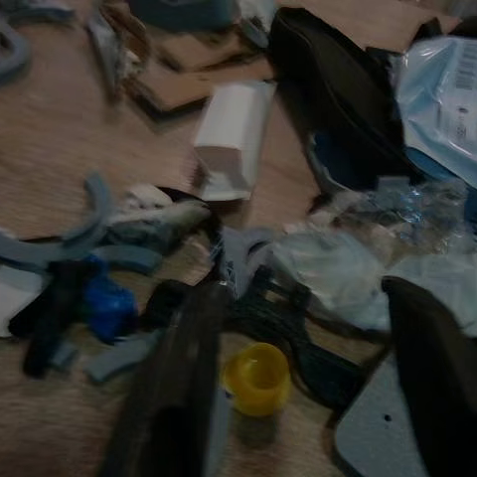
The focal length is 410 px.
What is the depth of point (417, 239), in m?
0.22
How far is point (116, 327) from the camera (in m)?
0.17
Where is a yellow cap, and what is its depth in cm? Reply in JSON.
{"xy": [255, 377], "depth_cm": 17.6}
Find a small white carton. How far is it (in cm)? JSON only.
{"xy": [234, 123], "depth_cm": 25.4}
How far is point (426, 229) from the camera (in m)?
0.23
